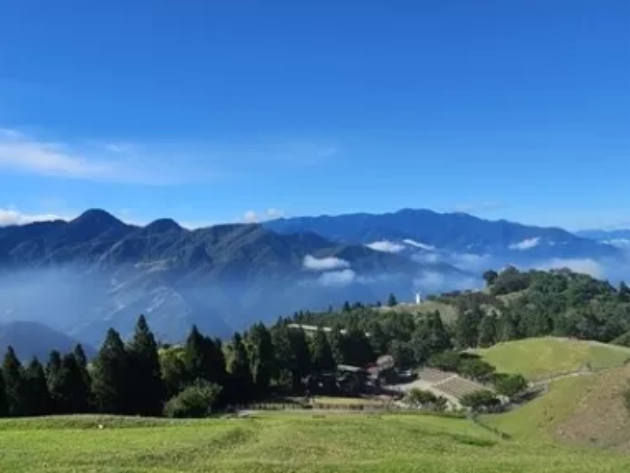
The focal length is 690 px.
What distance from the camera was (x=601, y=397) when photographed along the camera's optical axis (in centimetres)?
7016

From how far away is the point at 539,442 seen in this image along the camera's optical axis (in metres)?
57.1

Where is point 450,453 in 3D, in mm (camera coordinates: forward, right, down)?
(38021, 7035, 11711)

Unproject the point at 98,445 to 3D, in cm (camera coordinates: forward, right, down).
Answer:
(3609, -1192, 1155)

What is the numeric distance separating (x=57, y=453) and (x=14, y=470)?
15.3 ft

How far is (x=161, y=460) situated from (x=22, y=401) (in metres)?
45.1

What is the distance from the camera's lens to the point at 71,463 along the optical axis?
30.5 m

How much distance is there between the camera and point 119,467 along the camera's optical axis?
2963 cm

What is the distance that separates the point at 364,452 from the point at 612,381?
4633 centimetres

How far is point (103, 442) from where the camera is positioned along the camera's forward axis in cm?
3745

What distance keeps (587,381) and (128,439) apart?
56964 mm

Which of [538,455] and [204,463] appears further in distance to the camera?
[538,455]

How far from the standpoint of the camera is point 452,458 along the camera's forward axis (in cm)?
3522

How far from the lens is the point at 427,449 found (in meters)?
40.0

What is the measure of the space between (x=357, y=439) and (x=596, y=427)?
3152 centimetres

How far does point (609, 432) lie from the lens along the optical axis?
6181 centimetres

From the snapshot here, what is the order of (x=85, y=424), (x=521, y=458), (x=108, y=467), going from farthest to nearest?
1. (x=85, y=424)
2. (x=521, y=458)
3. (x=108, y=467)

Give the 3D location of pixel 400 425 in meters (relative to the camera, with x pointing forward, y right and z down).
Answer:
(52.53, 6.15, 14.23)

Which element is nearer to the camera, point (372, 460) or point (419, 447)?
point (372, 460)

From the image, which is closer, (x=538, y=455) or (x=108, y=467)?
(x=108, y=467)

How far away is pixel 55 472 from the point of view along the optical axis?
91.9ft

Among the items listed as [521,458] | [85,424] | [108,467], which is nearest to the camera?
[108,467]

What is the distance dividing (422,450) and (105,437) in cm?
1849
